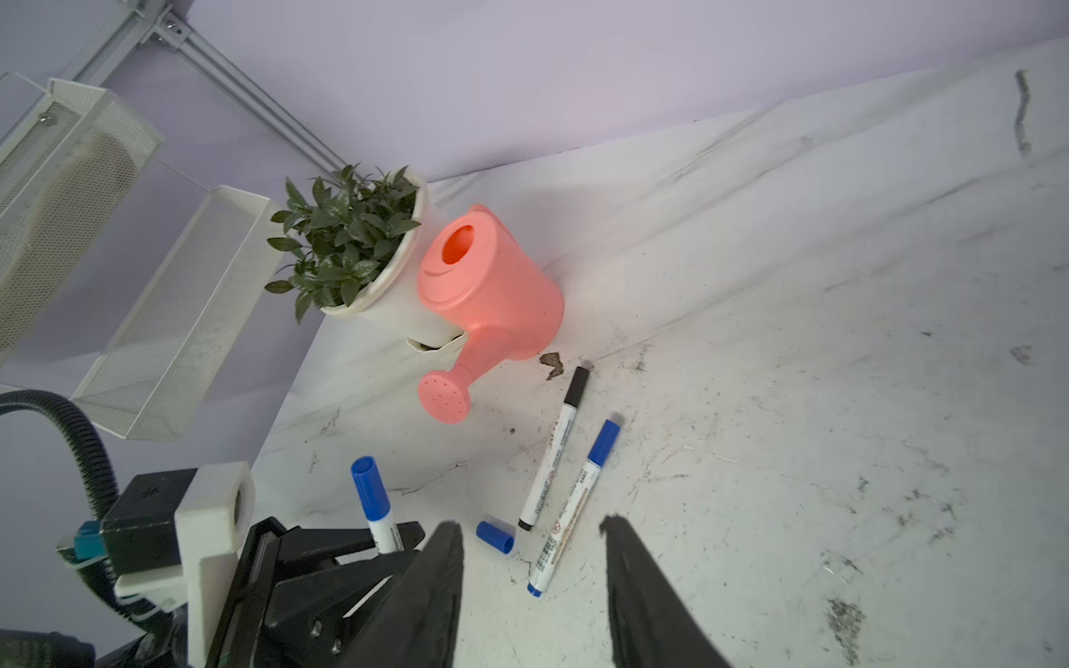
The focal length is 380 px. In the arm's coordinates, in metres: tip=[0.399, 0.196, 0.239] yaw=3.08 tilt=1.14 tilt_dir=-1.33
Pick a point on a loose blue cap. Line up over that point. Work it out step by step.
Loose blue cap: pixel (494, 536)
Spot straight below the gripper: (703, 565)
Gap right in the picture: about -0.164 m
Gap up in the picture: about 0.025 m
Picture right, in the arm's axes = (cos(yaw), sin(yaw)) = (cos(3.08), sin(3.08)) = (-0.998, 0.062)
Picture up, in the arm's axes = (-sin(yaw), cos(yaw)) = (-0.062, -0.998)
Move = gap right * picture right + gap up * picture up = -0.164 * (-0.998, 0.062) + 0.025 * (-0.062, -0.998) = (0.162, -0.035) m
New position = tip + move = (0.399, 0.196) + (0.162, -0.035) = (0.561, 0.161) m
Length of the move = sqrt(0.162^2 + (-0.035)^2) = 0.166 m
Lined up already (within 0.02 m)? 0.166 >= 0.02, so no
